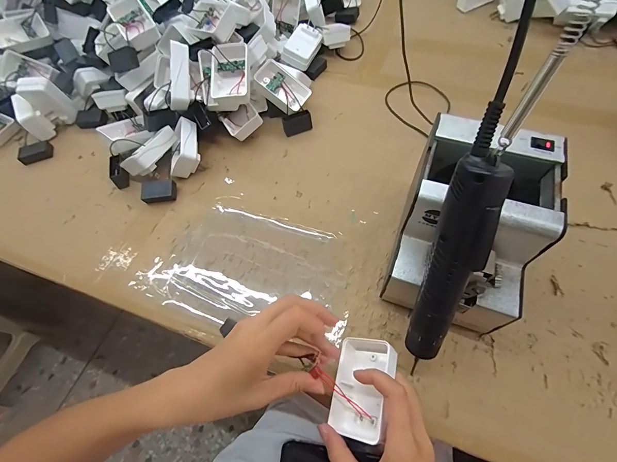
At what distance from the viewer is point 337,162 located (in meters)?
0.50

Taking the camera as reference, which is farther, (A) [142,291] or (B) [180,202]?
(B) [180,202]

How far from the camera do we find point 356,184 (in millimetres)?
479

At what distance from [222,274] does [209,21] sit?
43.5 cm

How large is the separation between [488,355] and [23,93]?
31.48 inches

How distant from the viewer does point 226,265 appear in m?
0.42

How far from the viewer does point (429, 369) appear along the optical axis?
34.2 centimetres

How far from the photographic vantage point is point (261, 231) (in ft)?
1.46

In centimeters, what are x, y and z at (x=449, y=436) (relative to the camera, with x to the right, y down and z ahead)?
(14.3, 20.9, 31.5)

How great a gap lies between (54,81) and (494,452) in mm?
829

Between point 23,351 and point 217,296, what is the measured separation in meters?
1.07

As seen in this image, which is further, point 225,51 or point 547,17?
point 547,17

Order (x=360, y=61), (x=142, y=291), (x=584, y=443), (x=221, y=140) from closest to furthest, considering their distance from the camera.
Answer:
(x=584, y=443) → (x=142, y=291) → (x=221, y=140) → (x=360, y=61)

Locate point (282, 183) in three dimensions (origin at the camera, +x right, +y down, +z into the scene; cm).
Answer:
(-4.0, -7.5, 48.7)

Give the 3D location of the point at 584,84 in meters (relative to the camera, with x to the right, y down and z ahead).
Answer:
(0.499, -0.266, 0.561)

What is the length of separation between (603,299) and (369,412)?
1.025 feet

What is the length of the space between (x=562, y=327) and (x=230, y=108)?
0.54 m

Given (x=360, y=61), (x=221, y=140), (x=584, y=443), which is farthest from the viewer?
(x=360, y=61)

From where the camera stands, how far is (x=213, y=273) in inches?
16.34

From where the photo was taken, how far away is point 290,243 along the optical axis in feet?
1.42

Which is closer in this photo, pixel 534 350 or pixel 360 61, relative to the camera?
pixel 534 350

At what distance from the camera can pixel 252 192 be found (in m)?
0.49

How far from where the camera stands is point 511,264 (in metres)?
0.32
